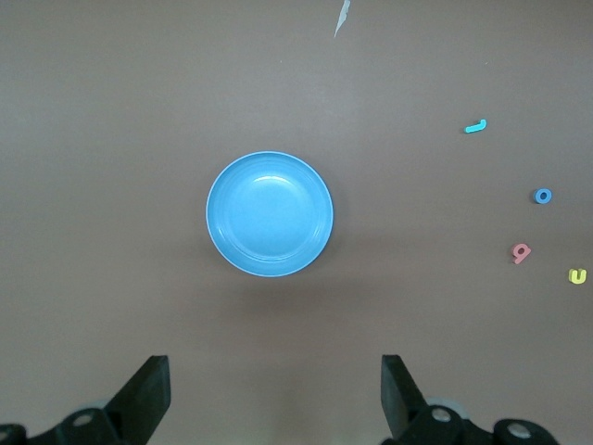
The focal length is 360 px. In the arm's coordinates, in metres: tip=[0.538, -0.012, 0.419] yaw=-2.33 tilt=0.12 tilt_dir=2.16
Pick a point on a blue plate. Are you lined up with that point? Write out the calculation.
Blue plate: pixel (269, 206)
Spot straight below the gripper: (299, 211)
Offset right in the image ≈ -0.049 m
Offset up in the image ≈ 0.010 m
Image right, in the arm's axes = (cos(yaw), sin(yaw)) = (cos(-2.33), sin(-2.33)) = (-0.688, -0.725)
Image up, in the arm's axes = (-sin(yaw), cos(yaw)) = (0.725, -0.688)
Move = offset right × image right + offset up × image up = -0.049 × (-0.688, -0.725) + 0.010 × (0.725, -0.688) = (0.041, 0.029) m
Target = tip + move = (0.538, -0.012) + (0.041, 0.029) = (0.579, 0.017) m
Distance to move = √(0.041² + 0.029²) = 0.050 m
Lined up (within 0.02 m)? 0.050 ≥ 0.02, so no
